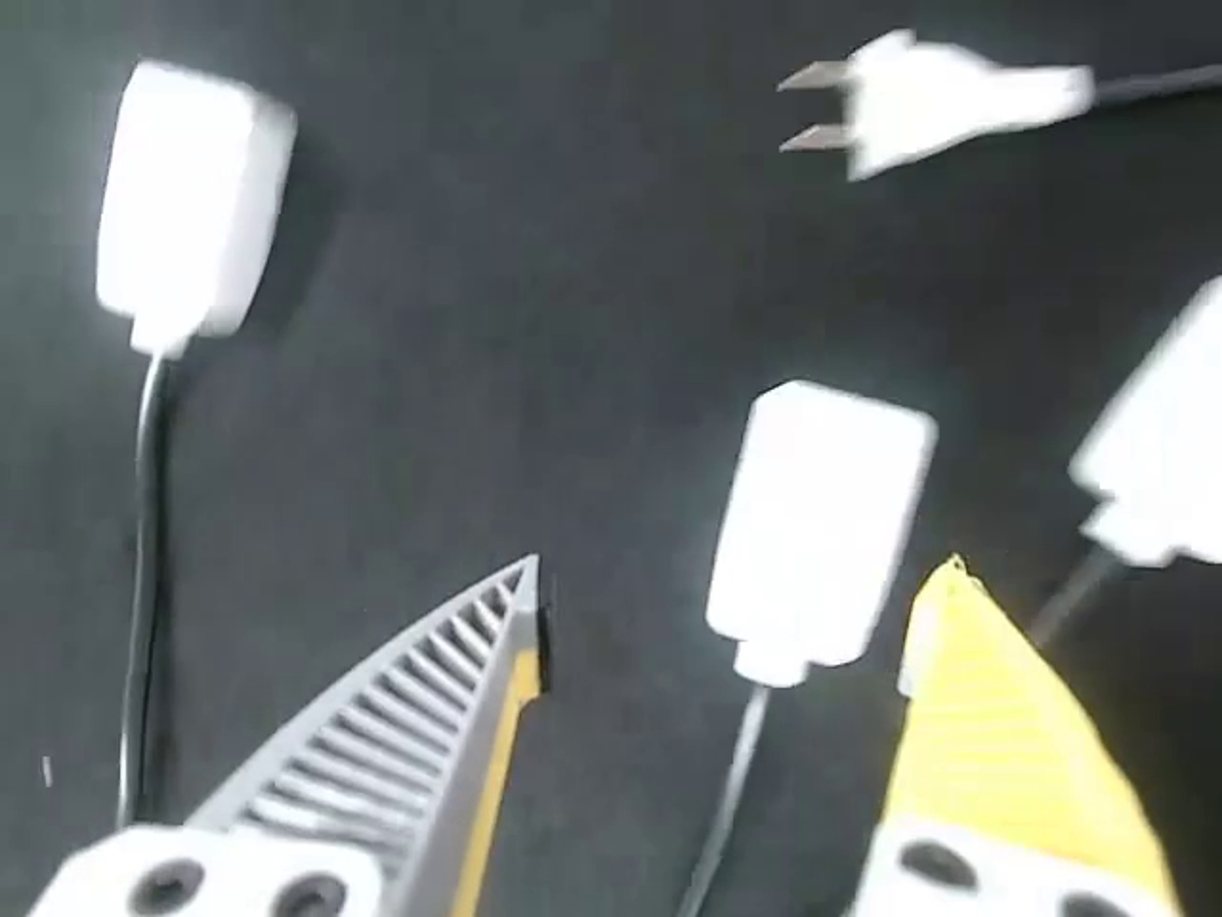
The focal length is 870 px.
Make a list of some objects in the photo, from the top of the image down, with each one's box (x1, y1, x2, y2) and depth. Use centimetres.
- white two-prong plug: [779, 31, 1094, 180]; 18.2 cm
- white power adapter: [97, 61, 296, 357]; 19.0 cm
- white power adapter: [1071, 279, 1222, 567]; 16.9 cm
- white power adapter: [706, 382, 936, 688]; 17.3 cm

